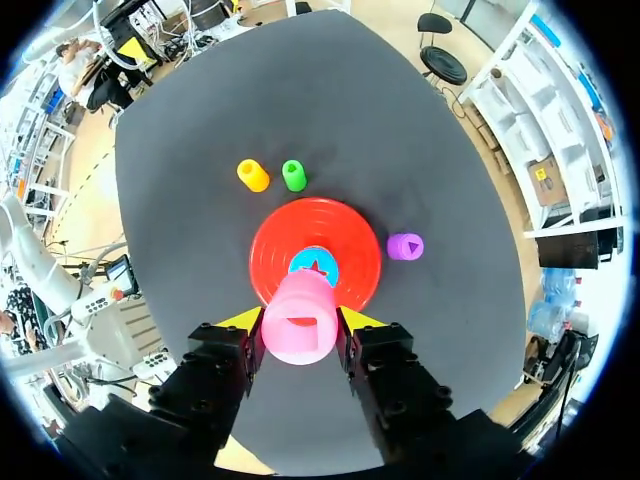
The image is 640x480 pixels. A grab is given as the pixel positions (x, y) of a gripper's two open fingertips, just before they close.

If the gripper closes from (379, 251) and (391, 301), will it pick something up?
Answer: No

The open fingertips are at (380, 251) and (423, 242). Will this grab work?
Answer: Yes

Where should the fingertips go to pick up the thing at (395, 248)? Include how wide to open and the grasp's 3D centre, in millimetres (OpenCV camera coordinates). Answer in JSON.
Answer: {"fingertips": [[401, 226], [402, 267]], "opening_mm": 53, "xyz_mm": [122, 18, 255]}

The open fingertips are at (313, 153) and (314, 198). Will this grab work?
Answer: No

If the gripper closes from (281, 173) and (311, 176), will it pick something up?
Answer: Yes

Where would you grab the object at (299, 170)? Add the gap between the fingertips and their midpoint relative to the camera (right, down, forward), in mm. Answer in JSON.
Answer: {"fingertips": [[278, 183], [312, 172]], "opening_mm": 46, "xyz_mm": [-16, -71, 266]}

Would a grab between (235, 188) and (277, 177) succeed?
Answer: Yes

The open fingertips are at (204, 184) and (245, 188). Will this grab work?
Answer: No

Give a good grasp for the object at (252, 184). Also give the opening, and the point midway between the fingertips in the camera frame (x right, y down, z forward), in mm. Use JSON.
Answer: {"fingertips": [[241, 190], [269, 166]], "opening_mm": 50, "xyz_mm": [-69, -73, 268]}

